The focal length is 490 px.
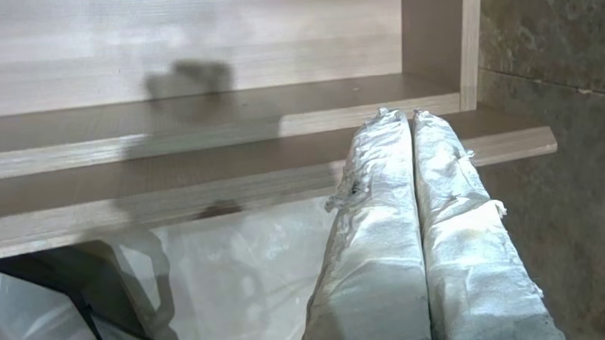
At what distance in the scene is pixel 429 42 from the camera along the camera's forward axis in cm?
46.7

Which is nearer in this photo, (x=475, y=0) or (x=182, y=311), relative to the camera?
(x=475, y=0)

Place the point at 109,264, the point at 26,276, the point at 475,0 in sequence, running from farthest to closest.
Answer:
the point at 109,264, the point at 26,276, the point at 475,0

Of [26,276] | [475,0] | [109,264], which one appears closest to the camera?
[475,0]

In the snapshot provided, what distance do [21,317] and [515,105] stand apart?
0.562 meters

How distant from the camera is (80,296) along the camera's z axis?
0.574 metres

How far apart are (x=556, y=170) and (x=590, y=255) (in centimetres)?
9.3

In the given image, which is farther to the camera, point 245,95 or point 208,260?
point 208,260

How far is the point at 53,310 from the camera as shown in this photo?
1.793ft

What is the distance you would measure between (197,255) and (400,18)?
49.0cm

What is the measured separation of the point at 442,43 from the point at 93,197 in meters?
0.317

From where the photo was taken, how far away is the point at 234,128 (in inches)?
15.22

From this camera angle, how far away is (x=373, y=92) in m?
0.455

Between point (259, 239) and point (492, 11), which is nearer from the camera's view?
point (492, 11)

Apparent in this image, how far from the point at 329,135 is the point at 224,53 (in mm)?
150

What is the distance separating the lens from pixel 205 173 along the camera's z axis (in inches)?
13.27

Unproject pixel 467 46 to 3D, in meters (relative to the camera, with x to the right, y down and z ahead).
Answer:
(0.146, -0.109, 0.420)

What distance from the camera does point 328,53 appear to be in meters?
0.499

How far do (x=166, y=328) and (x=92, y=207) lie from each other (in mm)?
573

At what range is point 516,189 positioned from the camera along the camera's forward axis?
1.861 ft

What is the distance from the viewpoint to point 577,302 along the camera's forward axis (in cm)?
50.0

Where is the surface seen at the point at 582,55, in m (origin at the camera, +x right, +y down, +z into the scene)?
(0.262, -0.107, 0.431)

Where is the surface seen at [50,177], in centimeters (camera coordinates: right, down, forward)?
(-16.4, 0.4, 34.9)
